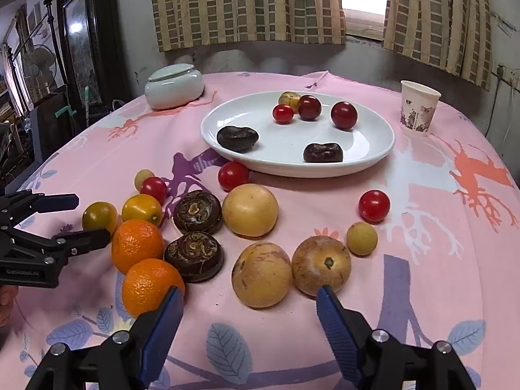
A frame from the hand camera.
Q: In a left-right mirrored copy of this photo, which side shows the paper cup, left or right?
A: Left.
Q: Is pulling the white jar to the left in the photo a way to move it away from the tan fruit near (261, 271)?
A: Yes.
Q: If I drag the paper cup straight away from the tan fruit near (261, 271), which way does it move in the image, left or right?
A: Right.
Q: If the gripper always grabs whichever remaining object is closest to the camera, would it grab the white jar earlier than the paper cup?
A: No.
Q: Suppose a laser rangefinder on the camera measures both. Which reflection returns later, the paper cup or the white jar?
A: The white jar.
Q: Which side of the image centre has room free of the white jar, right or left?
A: Right.
